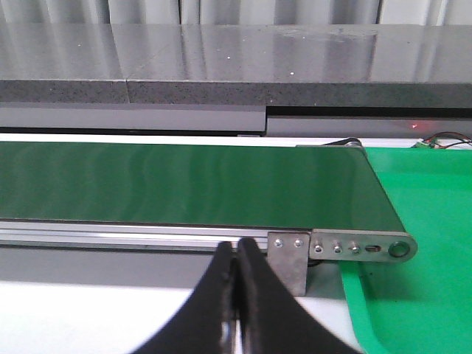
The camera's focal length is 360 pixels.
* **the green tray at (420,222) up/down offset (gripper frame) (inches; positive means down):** 5.0
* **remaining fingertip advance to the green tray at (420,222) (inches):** 10.4
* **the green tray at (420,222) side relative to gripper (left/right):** right
